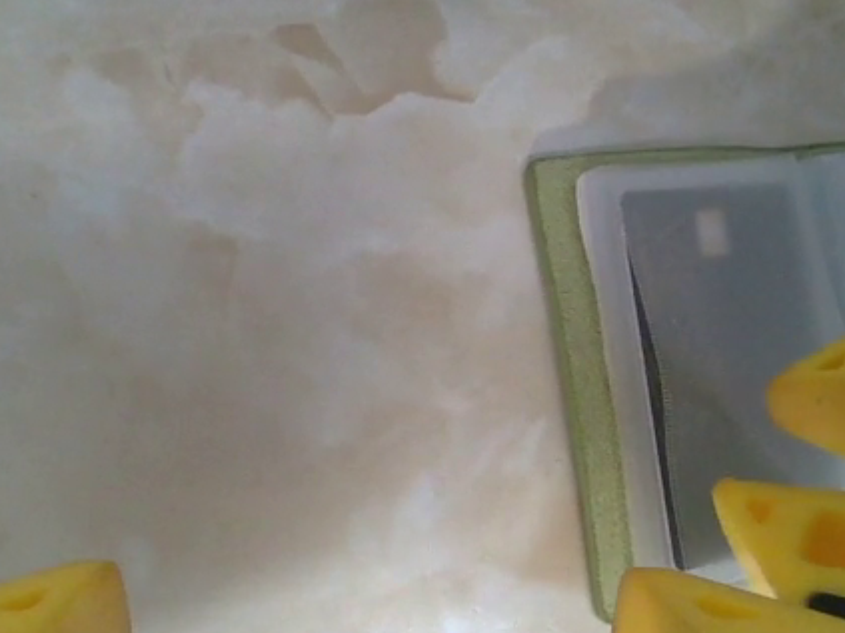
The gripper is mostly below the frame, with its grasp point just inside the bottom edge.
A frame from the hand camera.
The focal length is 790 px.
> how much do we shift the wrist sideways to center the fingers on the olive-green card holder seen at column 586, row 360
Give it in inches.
right 2 in
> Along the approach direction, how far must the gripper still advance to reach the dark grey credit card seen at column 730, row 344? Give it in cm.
approx. 10 cm
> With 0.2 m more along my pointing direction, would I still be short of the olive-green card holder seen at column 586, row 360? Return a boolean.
false
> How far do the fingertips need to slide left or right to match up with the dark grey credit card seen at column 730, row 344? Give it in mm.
right 86 mm
